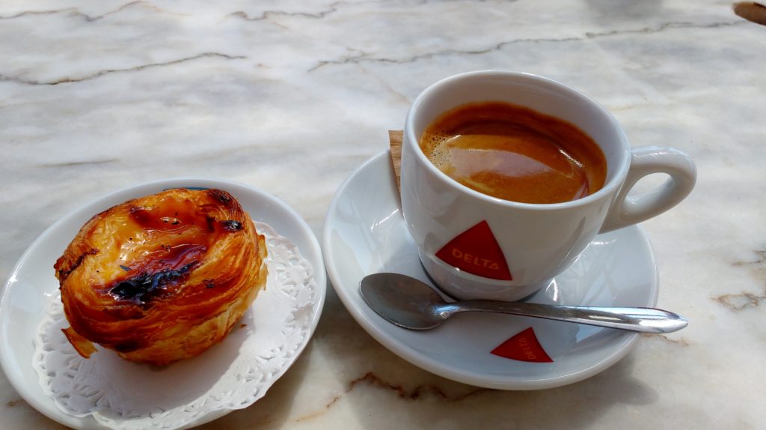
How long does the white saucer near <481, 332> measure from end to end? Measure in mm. 118
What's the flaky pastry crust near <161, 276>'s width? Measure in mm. 67
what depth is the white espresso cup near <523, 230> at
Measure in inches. 9.6
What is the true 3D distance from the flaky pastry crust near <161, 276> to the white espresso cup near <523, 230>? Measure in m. 0.115
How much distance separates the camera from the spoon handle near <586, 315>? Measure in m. 0.260
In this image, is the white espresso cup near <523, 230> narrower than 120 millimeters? yes
